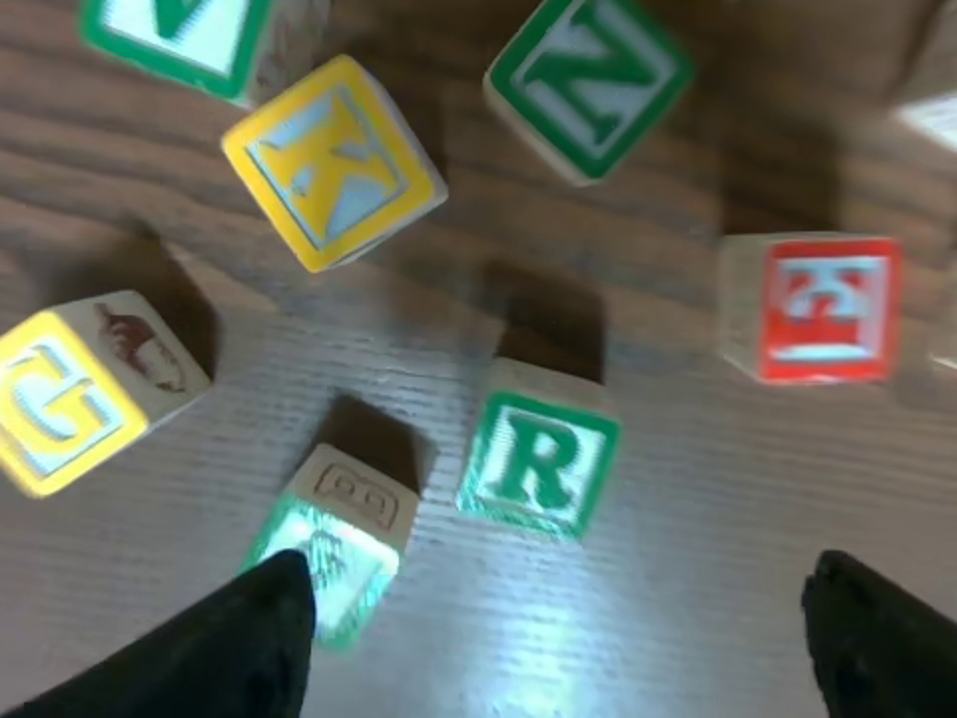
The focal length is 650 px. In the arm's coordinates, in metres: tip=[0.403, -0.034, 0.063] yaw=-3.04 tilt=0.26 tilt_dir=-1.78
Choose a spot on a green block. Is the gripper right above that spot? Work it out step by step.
Green block: pixel (547, 431)
Where the gripper would land: (533, 473)
Offset right in the image ≈ 0.003 m
Offset up in the image ≈ 0.010 m
Image right, in the arm's axes = (cos(yaw), sin(yaw)) = (cos(-3.04), sin(-3.04)) = (-0.995, -0.101)
Image up, in the arm's axes = (-sin(yaw), cos(yaw)) = (0.101, -0.995)
Move = offset right · image right + offset up · image up = 0.003 · (-0.995, -0.101) + 0.010 · (0.101, -0.995) = (-0.002, -0.010) m
Target = tip + move = (0.403, -0.034) + (-0.002, -0.010) = (0.401, -0.044) m
Length of the move = √((-0.002)² + (-0.010)²) = 0.010 m
Lined up (within 0.02 m)? 0.010 < 0.02, so yes
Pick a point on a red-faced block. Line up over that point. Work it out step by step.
Red-faced block: pixel (810, 286)
Where the gripper would land: (533, 473)
Offset right in the image ≈ 0.057 m
Offset up in the image ≈ 0.040 m
Image right, in the arm's axes = (cos(yaw), sin(yaw)) = (cos(-3.04), sin(-3.04)) = (-0.995, -0.101)
Image up, in the arm's axes = (-sin(yaw), cos(yaw)) = (0.101, -0.995)
Move = offset right · image right + offset up · image up = 0.057 · (-0.995, -0.101) + 0.040 · (0.101, -0.995) = (-0.053, -0.046) m
Target = tip + move = (0.403, -0.034) + (-0.053, -0.046) = (0.350, -0.080) m
Length of the move = √((-0.053)² + (-0.046)²) = 0.070 m
Lined up to begin with (within 0.02 m)? 0.070 ≥ 0.02, so no
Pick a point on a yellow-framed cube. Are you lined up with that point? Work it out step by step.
Yellow-framed cube: pixel (325, 156)
Where the gripper would land: (533, 473)
Offset right in the image ≈ -0.039 m
Offset up in the image ≈ 0.064 m
Image right, in the arm's axes = (cos(yaw), sin(yaw)) = (cos(-3.04), sin(-3.04)) = (-0.995, -0.101)
Image up, in the arm's axes = (-sin(yaw), cos(yaw)) = (0.101, -0.995)
Move = offset right · image right + offset up · image up = -0.039 · (-0.995, -0.101) + 0.064 · (0.101, -0.995) = (0.045, -0.060) m
Target = tip + move = (0.403, -0.034) + (0.045, -0.060) = (0.448, -0.094) m
Length of the move = √(0.045² + (-0.060)²) = 0.075 m
Lined up (within 0.02 m)? 0.075 ≥ 0.02, so no
